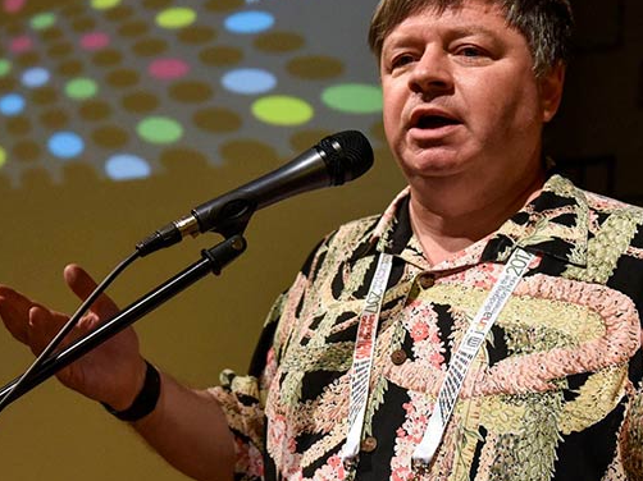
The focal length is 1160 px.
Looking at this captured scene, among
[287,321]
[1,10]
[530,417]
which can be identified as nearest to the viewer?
[530,417]

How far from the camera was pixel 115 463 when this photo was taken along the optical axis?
9.12ft

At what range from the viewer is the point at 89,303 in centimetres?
134

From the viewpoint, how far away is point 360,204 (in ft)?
7.13

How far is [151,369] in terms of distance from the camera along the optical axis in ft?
5.23

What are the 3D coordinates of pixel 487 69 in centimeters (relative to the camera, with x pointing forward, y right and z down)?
(141, 20, -21)

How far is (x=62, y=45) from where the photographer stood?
3.09 m

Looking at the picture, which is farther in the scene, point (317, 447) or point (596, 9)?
point (596, 9)

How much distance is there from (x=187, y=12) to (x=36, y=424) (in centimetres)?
116

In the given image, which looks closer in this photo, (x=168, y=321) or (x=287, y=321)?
(x=287, y=321)

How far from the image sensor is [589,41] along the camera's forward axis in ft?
9.65

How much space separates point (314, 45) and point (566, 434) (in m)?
1.21

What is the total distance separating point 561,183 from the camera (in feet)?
4.76

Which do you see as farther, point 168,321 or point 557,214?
point 168,321

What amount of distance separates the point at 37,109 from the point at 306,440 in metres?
1.92

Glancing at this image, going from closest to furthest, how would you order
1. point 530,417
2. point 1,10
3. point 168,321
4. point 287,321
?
point 530,417 < point 287,321 < point 168,321 < point 1,10

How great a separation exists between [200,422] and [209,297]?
93 cm

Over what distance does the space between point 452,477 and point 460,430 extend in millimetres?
54

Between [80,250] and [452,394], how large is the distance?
1.78 m

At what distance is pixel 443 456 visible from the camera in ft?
4.39

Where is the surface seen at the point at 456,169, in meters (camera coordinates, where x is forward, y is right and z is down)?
(1.40, 0.16, -0.09)

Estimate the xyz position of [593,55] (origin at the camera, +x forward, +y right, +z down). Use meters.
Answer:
(2.95, 0.70, -0.47)

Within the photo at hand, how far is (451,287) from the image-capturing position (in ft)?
4.66
